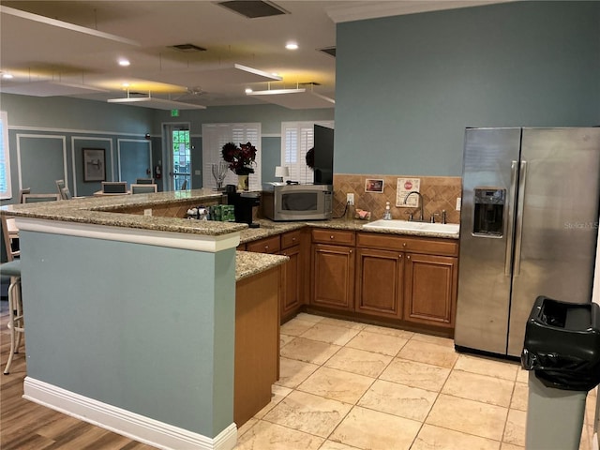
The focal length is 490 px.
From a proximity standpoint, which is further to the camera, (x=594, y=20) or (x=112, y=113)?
(x=112, y=113)

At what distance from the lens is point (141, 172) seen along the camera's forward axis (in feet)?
42.2

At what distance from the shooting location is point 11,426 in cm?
266

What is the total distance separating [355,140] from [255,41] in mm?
2064

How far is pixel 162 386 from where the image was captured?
97.9 inches

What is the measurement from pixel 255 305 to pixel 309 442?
2.54 ft

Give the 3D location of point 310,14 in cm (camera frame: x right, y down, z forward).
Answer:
(10, -202, 467)

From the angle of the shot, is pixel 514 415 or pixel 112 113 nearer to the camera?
pixel 514 415

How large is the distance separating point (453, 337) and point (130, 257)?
284cm

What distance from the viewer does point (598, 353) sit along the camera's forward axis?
1876mm

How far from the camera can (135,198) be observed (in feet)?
12.2

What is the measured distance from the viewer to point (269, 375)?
116 inches

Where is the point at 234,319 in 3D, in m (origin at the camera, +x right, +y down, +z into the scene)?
(-0.33, 0.48, 2.48)

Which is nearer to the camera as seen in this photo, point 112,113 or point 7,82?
point 7,82

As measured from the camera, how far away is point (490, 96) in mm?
4180

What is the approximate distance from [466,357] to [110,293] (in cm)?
268

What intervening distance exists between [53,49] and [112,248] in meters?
3.91

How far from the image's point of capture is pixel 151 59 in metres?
7.03

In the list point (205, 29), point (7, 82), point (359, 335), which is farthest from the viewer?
point (7, 82)

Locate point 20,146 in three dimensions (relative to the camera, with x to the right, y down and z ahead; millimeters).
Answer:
(-5719, -1600, 9961)

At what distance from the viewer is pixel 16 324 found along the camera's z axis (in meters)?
3.67

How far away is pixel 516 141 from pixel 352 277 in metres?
1.78

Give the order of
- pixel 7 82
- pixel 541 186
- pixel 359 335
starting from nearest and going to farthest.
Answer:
pixel 541 186, pixel 359 335, pixel 7 82
